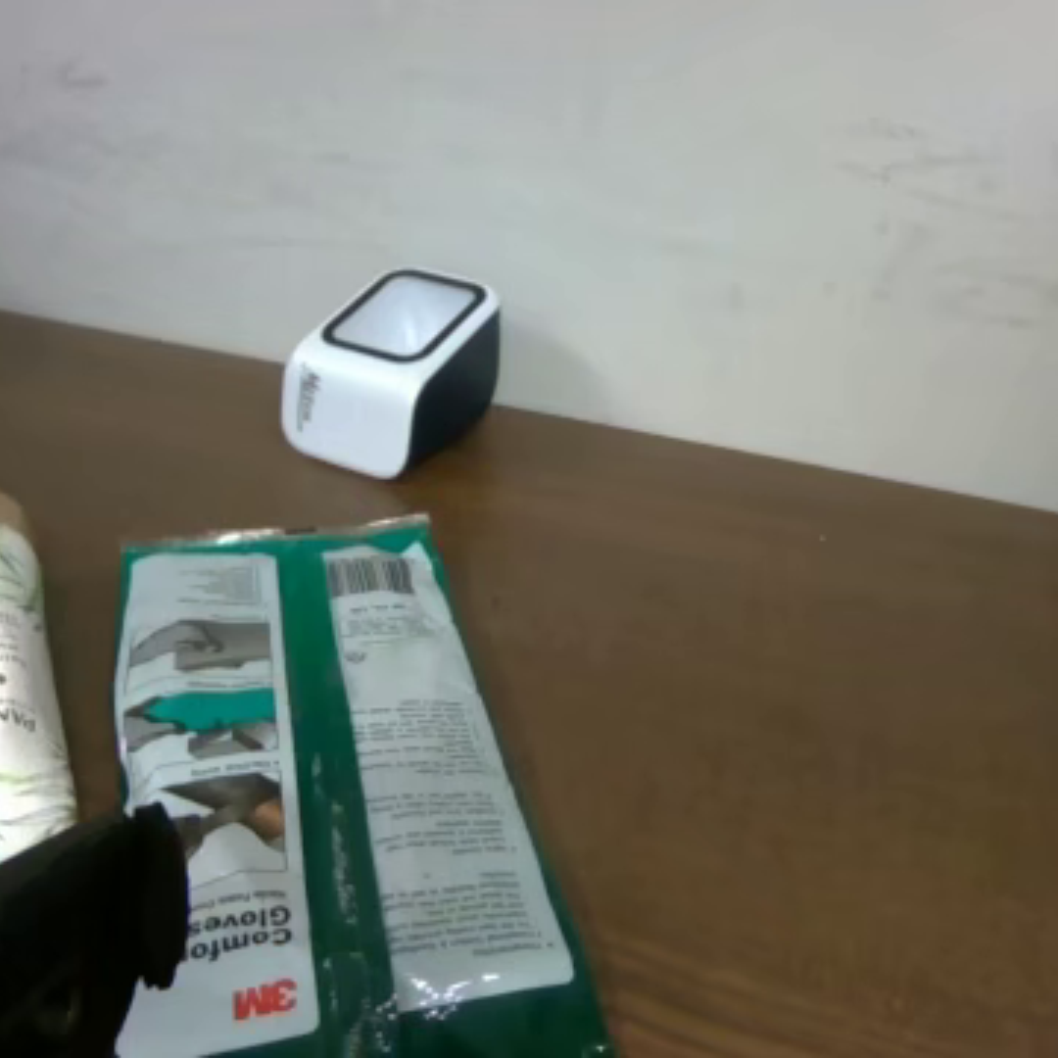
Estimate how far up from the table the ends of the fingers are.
Approximately 0.176 m
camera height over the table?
Approximately 0.252 m
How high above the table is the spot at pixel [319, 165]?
Approximately 0.142 m
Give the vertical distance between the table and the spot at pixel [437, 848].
Approximately 0.017 m
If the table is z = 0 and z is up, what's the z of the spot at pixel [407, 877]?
Approximately 0.017 m
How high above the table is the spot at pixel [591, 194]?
Approximately 0.148 m
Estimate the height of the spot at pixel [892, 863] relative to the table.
Approximately 0.000 m
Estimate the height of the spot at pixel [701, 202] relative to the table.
Approximately 0.154 m
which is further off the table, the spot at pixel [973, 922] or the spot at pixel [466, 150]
The spot at pixel [466, 150]
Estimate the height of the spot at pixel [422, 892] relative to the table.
Approximately 0.016 m
